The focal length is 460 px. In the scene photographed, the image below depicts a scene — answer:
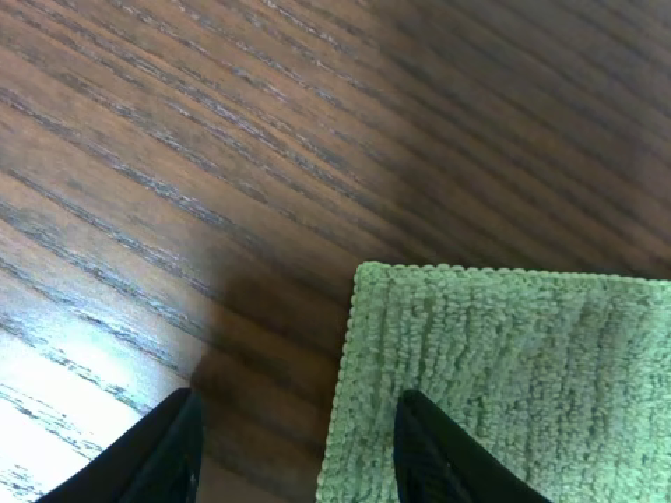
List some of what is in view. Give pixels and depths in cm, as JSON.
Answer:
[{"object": "cloth", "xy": [543, 377], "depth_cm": 10.7}]

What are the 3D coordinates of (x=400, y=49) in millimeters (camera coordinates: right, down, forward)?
(14, -45, 102)

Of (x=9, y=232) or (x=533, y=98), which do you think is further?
(x=533, y=98)

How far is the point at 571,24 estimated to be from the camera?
0.110m

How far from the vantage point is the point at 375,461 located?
10.1 cm

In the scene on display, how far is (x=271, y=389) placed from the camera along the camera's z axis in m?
0.099

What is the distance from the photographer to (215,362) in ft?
0.316

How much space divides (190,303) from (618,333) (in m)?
0.098

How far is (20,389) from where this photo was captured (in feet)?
0.291

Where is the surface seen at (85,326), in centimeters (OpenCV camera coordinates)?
(-5.3, 1.6, 9.1)

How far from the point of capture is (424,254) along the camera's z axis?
10.4 centimetres

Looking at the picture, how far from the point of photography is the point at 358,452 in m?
0.100

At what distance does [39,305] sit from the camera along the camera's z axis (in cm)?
8.9

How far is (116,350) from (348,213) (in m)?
0.058

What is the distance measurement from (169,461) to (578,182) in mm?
105

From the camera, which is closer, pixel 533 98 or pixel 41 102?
pixel 41 102

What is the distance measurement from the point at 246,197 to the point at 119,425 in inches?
2.20
